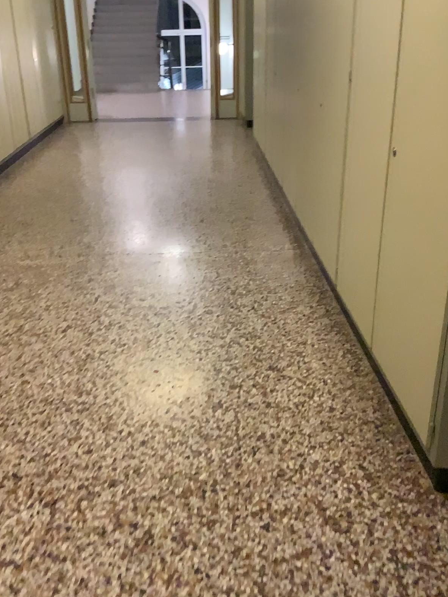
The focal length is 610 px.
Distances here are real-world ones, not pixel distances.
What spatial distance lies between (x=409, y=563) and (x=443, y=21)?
58.2 inches

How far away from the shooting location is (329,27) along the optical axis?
293cm

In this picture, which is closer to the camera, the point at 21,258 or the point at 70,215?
the point at 21,258

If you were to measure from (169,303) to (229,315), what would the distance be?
36 centimetres

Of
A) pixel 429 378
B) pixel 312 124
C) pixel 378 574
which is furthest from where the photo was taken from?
pixel 312 124

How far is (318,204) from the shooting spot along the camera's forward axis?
338 cm

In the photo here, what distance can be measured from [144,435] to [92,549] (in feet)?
1.75

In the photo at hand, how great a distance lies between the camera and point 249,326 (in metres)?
3.00

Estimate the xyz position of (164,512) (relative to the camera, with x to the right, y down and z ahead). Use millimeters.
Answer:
(-185, 659, 1893)

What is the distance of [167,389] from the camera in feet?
8.28

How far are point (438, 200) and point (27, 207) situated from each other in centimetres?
393

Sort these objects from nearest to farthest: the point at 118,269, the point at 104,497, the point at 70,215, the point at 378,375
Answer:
1. the point at 104,497
2. the point at 378,375
3. the point at 118,269
4. the point at 70,215

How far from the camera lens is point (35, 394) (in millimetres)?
2488

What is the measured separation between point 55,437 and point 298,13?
2.99 metres

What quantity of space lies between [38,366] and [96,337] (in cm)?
33

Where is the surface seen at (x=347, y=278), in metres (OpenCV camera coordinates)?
(0.58, -0.10, 2.87)

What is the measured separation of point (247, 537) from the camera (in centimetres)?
180

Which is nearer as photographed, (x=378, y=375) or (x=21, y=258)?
(x=378, y=375)

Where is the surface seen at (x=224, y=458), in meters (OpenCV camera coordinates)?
(0.00, 0.55, 2.12)

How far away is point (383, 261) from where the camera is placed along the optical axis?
2233mm

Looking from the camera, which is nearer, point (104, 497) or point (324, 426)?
point (104, 497)

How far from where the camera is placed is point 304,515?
187cm

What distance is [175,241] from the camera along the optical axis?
4.12m
